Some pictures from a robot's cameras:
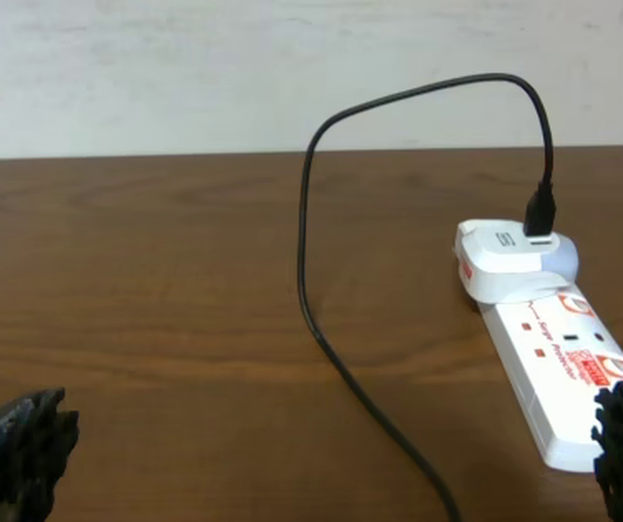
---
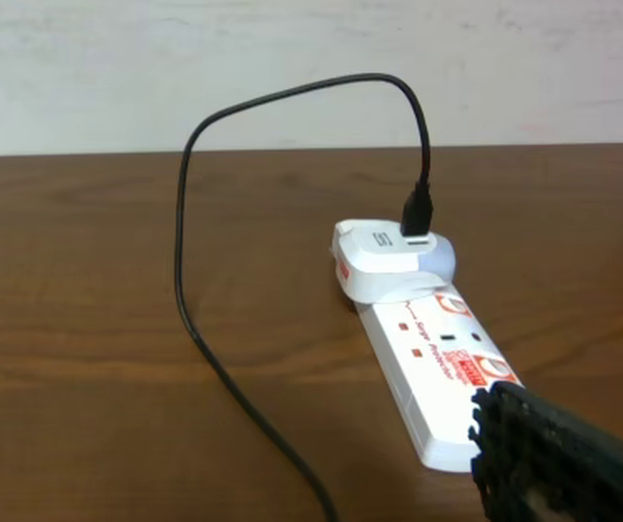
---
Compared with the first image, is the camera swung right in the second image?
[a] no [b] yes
[b]

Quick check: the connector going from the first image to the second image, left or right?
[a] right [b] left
[b]

